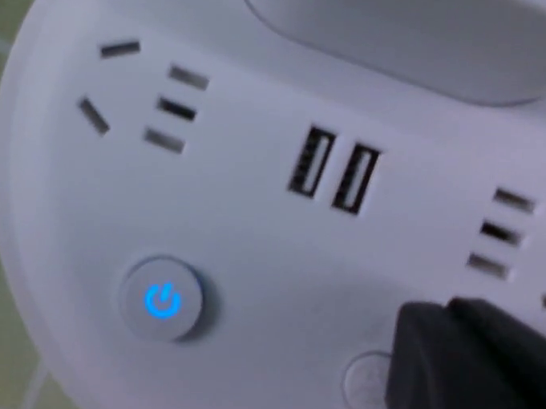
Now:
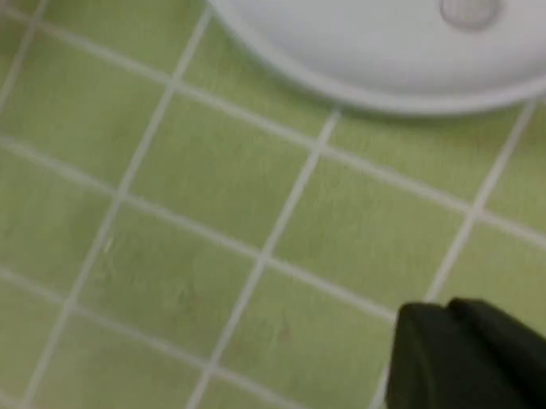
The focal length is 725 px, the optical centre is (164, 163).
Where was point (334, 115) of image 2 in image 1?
out of view
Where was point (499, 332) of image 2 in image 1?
on the gripper
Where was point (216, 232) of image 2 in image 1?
out of view
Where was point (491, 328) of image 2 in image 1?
on the gripper
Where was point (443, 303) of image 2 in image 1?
on the gripper
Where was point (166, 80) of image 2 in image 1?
out of view
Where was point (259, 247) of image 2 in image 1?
out of view
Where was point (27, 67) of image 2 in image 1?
out of view
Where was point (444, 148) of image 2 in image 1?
out of view
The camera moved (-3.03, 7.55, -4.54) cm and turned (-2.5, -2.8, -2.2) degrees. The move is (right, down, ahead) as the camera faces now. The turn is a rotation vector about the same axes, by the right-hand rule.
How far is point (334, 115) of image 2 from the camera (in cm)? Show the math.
Match in image 1: out of view, so can't triangulate
Estimated depth ≈ 21.5 cm
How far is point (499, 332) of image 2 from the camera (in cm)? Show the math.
Match in image 1: it moves with the camera, so can't triangulate
Estimated depth ≈ 10.6 cm
